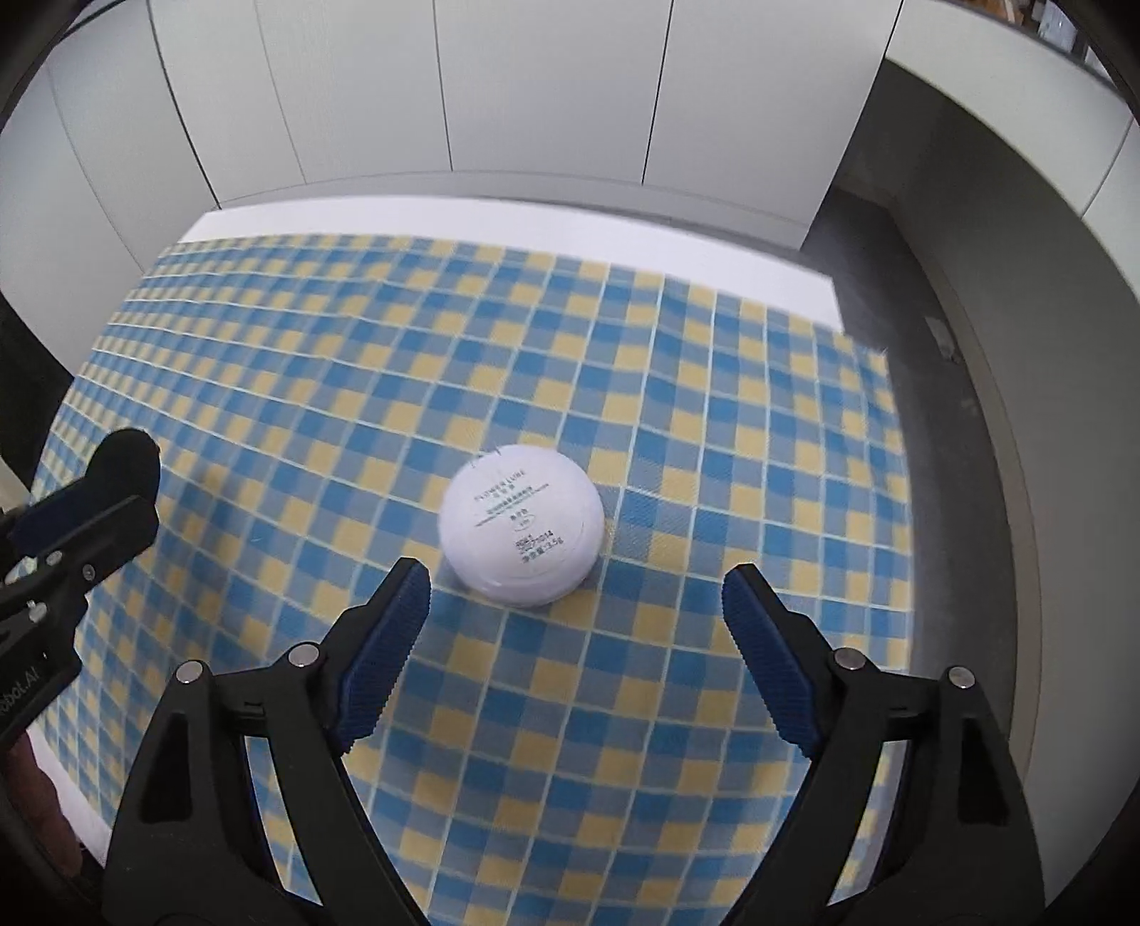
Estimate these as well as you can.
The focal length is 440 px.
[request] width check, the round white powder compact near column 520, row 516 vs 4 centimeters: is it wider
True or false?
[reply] True
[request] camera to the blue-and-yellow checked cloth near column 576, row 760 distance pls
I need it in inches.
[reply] Approx. 4.8 inches
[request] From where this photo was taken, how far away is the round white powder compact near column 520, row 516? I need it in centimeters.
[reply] Approx. 13.7 centimeters
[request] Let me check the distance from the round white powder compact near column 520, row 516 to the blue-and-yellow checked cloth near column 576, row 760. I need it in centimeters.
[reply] Approx. 8.8 centimeters
